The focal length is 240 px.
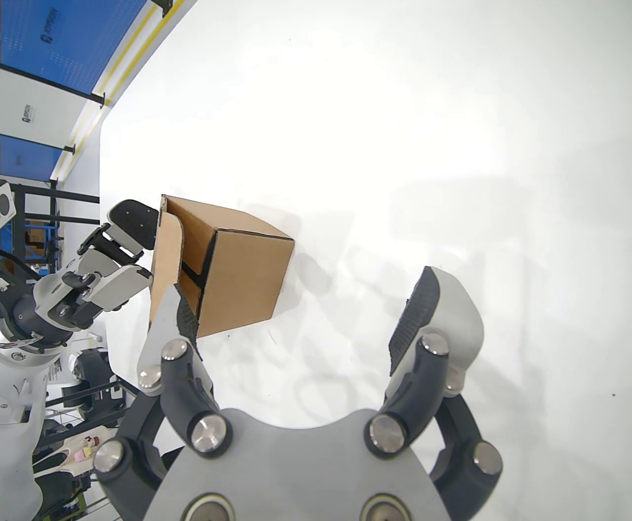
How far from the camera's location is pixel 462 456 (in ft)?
0.209

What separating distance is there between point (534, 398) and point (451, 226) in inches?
4.12

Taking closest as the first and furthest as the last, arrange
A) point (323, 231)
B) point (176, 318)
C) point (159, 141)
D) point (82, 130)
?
1. point (176, 318)
2. point (323, 231)
3. point (159, 141)
4. point (82, 130)

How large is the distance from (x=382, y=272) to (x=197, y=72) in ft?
1.171

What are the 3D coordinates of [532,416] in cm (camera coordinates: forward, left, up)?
(12.3, -12.1, -8.5)

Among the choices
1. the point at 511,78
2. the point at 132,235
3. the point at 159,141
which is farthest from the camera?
the point at 159,141

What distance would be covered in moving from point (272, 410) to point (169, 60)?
49.9 cm

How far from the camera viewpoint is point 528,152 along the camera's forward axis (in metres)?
0.123

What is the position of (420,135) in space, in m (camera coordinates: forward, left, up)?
(0.155, -0.072, 0.083)

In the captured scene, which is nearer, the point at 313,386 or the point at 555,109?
the point at 555,109

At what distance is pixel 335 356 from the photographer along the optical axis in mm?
195

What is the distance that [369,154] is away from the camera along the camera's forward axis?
0.578 feet

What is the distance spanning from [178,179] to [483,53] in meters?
0.356

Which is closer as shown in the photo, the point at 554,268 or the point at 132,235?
the point at 554,268

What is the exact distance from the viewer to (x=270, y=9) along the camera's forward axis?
0.760 feet

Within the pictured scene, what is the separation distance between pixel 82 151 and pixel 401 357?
10.347 ft

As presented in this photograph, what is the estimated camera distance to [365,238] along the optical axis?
18.0 cm

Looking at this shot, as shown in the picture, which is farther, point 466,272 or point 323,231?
point 323,231

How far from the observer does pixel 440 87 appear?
0.147 metres

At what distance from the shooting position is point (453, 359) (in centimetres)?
7.8

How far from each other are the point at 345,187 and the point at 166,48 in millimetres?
405

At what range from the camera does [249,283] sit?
19.1 cm

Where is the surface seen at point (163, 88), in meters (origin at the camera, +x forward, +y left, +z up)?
(0.352, 0.232, 0.266)
